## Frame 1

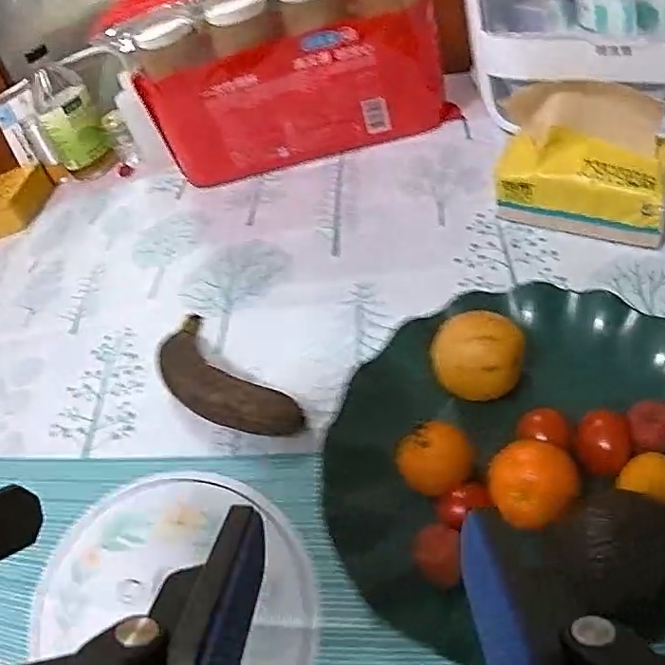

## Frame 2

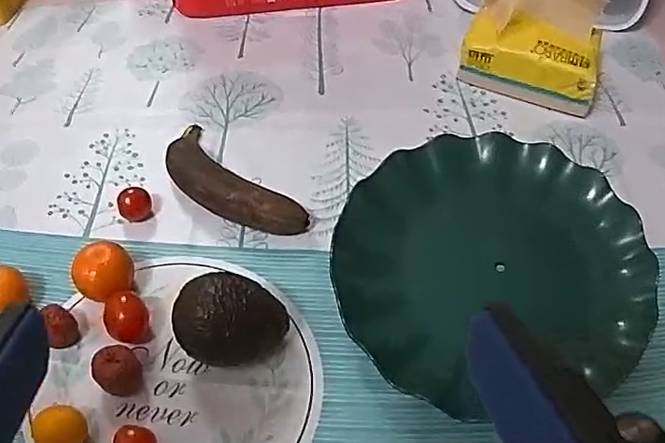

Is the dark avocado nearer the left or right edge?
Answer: left
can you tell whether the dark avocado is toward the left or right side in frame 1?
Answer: right
